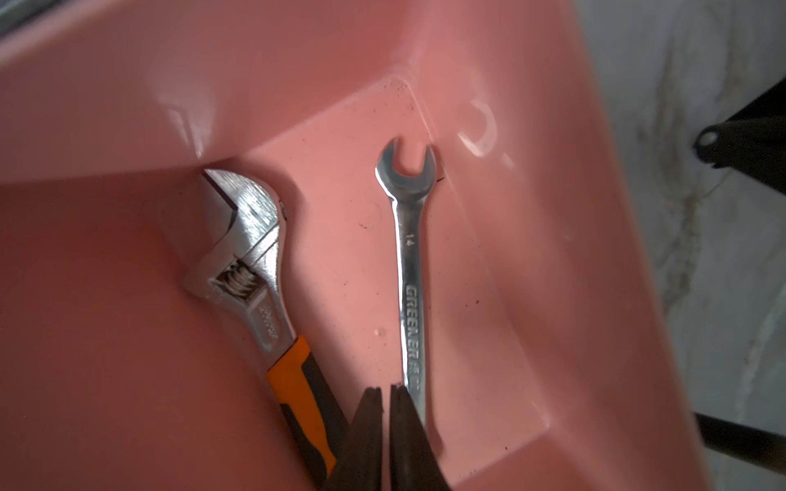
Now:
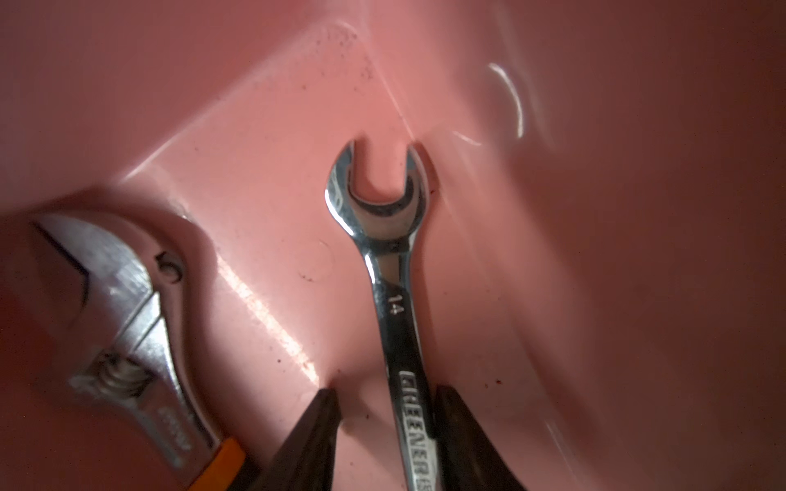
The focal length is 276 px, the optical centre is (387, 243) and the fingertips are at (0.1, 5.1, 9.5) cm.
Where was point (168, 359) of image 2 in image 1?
[273, 273]
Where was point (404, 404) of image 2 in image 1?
[407, 309]
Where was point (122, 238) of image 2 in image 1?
[259, 186]
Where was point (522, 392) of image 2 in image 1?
[491, 309]
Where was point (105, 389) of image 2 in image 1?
[228, 290]
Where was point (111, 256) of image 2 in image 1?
[254, 197]
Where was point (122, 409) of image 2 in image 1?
[235, 306]
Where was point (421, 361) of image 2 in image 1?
[420, 279]
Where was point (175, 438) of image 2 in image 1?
[268, 329]
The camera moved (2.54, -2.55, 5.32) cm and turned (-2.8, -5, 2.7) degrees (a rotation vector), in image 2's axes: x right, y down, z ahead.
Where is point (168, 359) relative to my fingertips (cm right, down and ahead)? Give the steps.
Same point in image 1: (273, 273)
Lens distortion: small
Corrected for the turn = (273, 273) rotated by (2.8, 5, -2.7) degrees = (302, 263)
Shift in x = 302 - 168 = 134 px
Pixels from centre = 302 - 387 = -85 px
Depth = (focal length · move right - pixels from centre · move ahead) / shift = (276 · 2.54 - (-85) · 5.32) / 134 = (701.04 - (-452.2)) / 134 = 1153.24 / 134 = 8.6 cm
Right of the camera ≈ -6.8 cm
Down from the camera ≈ 3.4 cm
Offset = (right, down, depth) - fingertips = (-6.8, 3.4, 8.6) - (0.1, 5.1, 9.5) = (-6.9, -1.7, -0.9) cm
Between the fingers? no
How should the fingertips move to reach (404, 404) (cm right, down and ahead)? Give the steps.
Same point in image 1: (407, 309)
Lens distortion: small
Corrected for the turn = (407, 309) rotated by (2.8, 5, -2.7) degrees = (434, 294)
Shift in y = 294 - 404 = -110 px
Pixels from centre = 294 - 243 = 51 px
Depth = (focal length · move down - pixels from centre · move ahead) / shift = (276 · (-2.55) - 51 · 5.32) / (-110) = (-703.8 - 271.32) / (-110) = -975.12 / (-110) = 8.9 cm
Right of the camera ≈ 0.5 cm
Down from the camera ≈ 4.8 cm
Offset = (right, down, depth) - fingertips = (0.5, 4.8, 8.9) - (0.1, 5.1, 9.5) = (0.4, -0.3, -0.6) cm
Between the fingers? yes
